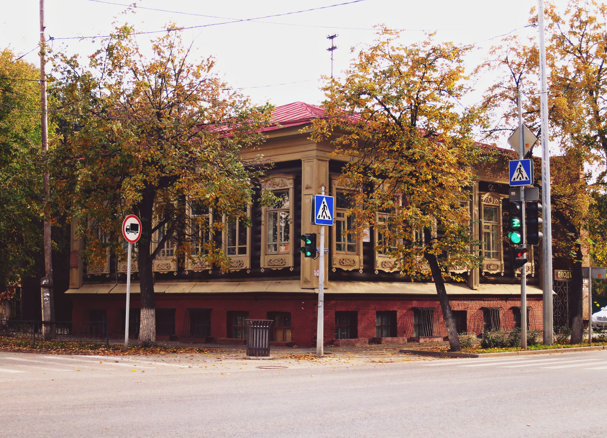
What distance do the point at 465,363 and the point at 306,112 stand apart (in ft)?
39.7

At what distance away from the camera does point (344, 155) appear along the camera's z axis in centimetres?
2297

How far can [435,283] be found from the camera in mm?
21438

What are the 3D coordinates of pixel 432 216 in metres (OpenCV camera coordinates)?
(3.76, -0.06, 20.08)

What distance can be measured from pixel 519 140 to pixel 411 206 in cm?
508

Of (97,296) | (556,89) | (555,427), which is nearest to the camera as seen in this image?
(555,427)

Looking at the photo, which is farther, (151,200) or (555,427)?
(151,200)

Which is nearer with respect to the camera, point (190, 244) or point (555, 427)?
point (555, 427)

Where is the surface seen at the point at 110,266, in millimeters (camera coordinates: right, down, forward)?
(-8400, 2065, 30109)

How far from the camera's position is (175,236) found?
2433 cm

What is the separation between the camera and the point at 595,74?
924 inches

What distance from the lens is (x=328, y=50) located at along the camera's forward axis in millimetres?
30656

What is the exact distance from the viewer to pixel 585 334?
89.8ft

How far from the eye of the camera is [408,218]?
18.9 m

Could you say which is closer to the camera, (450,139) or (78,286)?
(450,139)

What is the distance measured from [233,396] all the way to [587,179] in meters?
18.7

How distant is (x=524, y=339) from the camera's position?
818 inches

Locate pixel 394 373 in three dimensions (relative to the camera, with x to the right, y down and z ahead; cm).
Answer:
(188, 317, 1416)

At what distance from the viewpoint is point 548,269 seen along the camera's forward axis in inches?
860

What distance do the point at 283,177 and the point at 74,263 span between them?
483 inches

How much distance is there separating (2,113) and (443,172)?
54.1 ft

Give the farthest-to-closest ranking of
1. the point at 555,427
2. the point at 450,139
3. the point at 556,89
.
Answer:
the point at 556,89 > the point at 450,139 > the point at 555,427

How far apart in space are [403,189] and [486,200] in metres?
11.4
